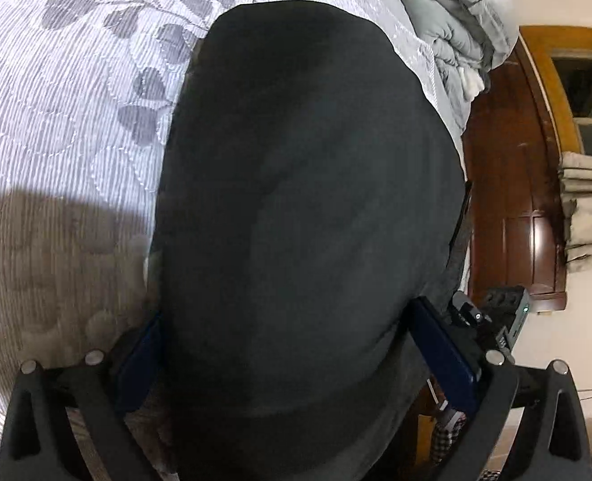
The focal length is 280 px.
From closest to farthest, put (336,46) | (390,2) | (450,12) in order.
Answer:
(336,46) → (390,2) → (450,12)

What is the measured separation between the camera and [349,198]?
92 mm

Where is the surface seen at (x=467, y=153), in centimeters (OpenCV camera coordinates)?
(88.7, -43.4, 116.9)

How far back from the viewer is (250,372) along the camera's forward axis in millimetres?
86

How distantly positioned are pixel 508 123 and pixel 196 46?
156.3cm

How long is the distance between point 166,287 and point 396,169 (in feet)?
0.327

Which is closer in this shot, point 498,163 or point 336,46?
point 336,46

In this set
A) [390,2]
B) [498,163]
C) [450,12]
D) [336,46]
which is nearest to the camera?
[336,46]

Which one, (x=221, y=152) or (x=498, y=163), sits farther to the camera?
(x=498, y=163)

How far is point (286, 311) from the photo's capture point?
8.8 cm

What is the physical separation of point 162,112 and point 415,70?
2.176 ft

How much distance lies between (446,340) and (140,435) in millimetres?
138

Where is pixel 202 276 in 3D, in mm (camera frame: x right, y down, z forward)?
(-31, 12, 86)

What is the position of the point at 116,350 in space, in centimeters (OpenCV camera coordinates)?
(-5.9, 3.7, 7.2)

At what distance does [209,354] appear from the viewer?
0.086 m

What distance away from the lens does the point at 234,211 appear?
0.085 meters

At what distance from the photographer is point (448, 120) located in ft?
2.686

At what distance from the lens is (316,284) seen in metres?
0.091

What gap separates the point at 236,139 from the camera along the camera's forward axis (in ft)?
0.281

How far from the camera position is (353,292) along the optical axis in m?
0.097

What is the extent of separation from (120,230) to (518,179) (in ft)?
5.011

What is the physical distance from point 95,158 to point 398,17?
0.816 meters

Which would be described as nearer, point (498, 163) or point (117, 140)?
point (117, 140)
